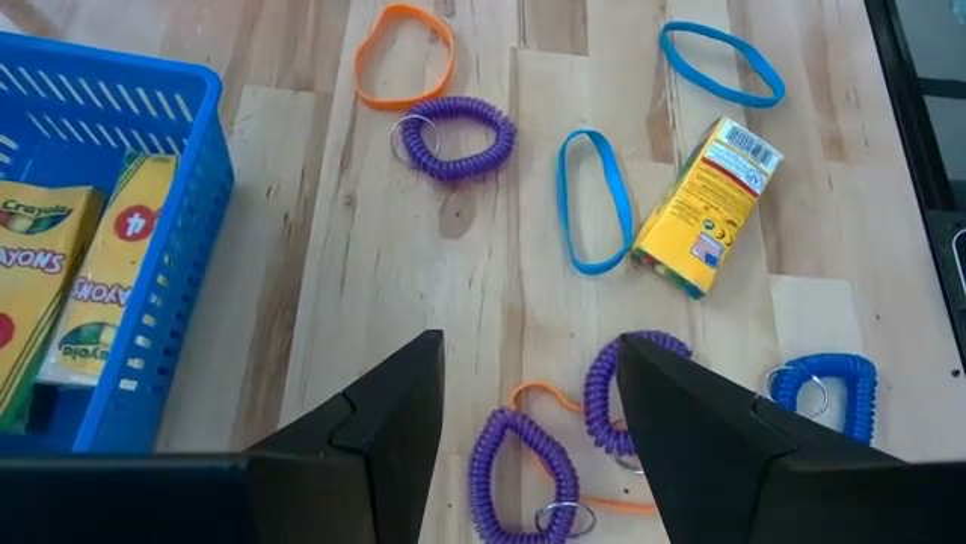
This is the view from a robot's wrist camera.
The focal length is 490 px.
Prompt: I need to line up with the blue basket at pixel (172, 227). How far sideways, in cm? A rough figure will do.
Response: Left by 11 cm.

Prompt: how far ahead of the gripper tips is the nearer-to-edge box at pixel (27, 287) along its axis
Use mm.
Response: 71 mm.

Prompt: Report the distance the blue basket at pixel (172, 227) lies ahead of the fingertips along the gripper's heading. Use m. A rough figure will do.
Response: 0.06 m.

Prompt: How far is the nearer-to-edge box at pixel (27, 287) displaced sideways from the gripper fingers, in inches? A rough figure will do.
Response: Left by 7 in.

